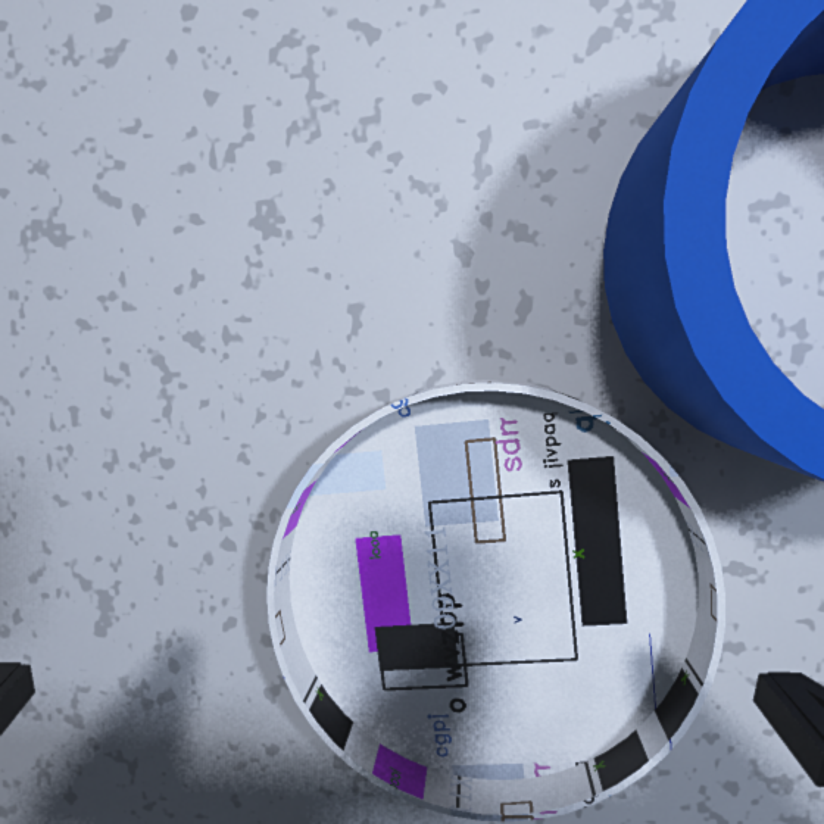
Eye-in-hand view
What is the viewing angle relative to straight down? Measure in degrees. 9°.
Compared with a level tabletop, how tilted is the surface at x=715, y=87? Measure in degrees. 0°.
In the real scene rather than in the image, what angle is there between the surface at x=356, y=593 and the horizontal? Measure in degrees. 0°.
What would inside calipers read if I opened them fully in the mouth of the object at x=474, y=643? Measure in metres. 0.099 metres.
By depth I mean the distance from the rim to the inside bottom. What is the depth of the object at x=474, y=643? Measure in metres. 0.012 metres.
